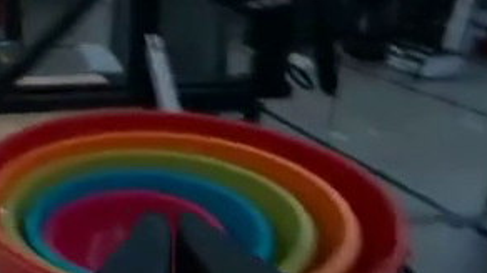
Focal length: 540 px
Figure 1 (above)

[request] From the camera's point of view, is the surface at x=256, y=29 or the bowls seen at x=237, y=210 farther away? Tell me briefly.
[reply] The surface at x=256, y=29 sits farther back.
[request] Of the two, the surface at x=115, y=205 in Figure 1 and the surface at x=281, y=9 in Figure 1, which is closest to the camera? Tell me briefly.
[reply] That's the surface at x=115, y=205 in Figure 1.
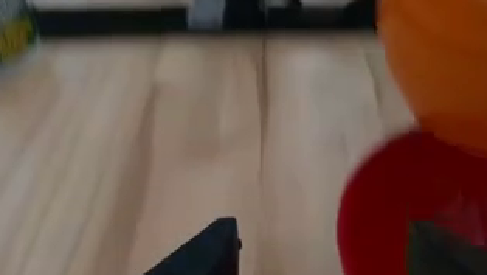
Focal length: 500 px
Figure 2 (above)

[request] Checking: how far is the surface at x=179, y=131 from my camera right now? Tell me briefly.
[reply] Around 22.8 inches.
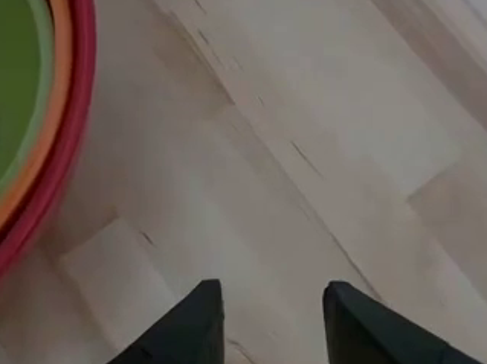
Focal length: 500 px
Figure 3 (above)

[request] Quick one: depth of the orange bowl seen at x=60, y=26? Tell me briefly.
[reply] Roughly 8.0 inches from the viewpoint.
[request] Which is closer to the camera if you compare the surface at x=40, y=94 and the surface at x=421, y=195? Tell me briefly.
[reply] The surface at x=40, y=94 is nearer the lens.
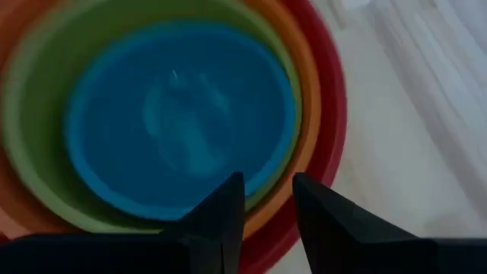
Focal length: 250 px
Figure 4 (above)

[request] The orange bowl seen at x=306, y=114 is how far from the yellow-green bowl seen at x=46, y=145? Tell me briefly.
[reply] That's roughly 6.7 inches.
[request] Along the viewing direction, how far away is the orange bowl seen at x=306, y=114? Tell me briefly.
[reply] Depth: 6.7 inches.
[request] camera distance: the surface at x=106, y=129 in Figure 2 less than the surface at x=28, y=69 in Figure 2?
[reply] yes
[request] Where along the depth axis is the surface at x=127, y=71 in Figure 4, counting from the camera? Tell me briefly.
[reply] 7.8 inches.
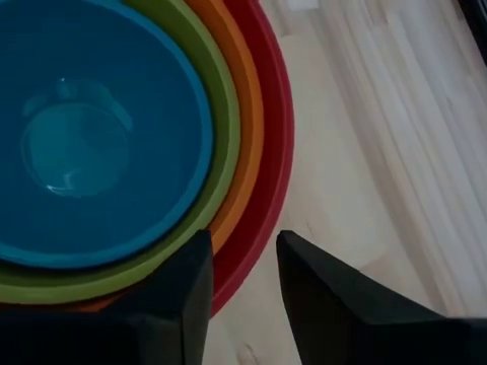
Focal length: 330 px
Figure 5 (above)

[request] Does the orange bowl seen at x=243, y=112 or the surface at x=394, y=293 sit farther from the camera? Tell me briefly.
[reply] It would be the orange bowl seen at x=243, y=112.
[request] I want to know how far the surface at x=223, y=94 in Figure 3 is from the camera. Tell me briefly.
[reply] 11.9 inches or so.
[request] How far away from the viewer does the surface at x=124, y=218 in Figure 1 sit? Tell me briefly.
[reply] The surface at x=124, y=218 in Figure 1 sits about 15.1 inches away.
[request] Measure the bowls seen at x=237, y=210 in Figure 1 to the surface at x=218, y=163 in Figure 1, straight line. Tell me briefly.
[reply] It's about 1.9 inches.
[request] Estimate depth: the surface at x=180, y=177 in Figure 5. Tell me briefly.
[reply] Depth: 7.6 inches.
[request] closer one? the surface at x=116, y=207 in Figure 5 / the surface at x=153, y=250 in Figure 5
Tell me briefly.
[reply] The surface at x=153, y=250 in Figure 5 is the nearer one.
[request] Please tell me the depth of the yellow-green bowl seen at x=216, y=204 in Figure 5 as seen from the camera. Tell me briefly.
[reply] The yellow-green bowl seen at x=216, y=204 in Figure 5 sits about 7.1 inches away.
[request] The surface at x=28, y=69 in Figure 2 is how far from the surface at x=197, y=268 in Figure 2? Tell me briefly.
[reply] 27.2 inches or so.
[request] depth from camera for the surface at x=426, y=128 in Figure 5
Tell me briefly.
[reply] Looks like 16.1 inches.
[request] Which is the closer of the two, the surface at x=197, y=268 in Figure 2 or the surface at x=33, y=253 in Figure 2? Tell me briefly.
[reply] Going with the surface at x=197, y=268 in Figure 2.
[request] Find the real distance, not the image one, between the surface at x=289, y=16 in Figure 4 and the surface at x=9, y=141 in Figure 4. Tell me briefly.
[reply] Roughly 7.7 inches in a straight line.
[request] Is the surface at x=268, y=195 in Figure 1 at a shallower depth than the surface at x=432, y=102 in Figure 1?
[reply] yes
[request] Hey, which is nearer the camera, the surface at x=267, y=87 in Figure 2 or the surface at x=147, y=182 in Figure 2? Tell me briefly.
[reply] The surface at x=147, y=182 in Figure 2 is closer to the camera.
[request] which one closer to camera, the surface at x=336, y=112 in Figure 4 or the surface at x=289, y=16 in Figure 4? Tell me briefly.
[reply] The nearer one is the surface at x=336, y=112 in Figure 4.
